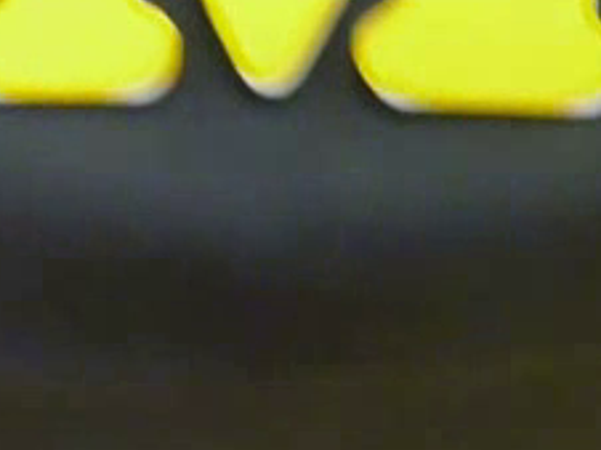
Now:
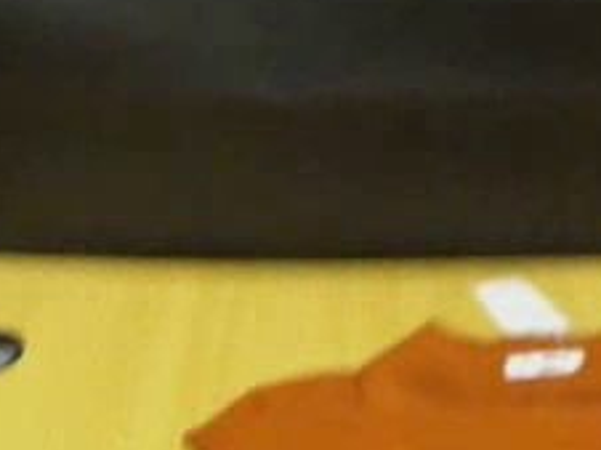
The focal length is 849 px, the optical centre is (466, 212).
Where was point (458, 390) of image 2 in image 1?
out of view
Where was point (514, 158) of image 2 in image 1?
[66, 421]
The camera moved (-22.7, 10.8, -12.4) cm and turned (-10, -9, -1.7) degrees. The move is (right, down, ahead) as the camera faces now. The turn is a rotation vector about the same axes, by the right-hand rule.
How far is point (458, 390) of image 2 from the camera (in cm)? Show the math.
Match in image 1: out of view, so can't triangulate
Depth ≈ 57.8 cm
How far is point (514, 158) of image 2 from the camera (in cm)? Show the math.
Match in image 1: (66, 421)
Lens distortion: too large to triangulate
Depth ≈ 69.3 cm
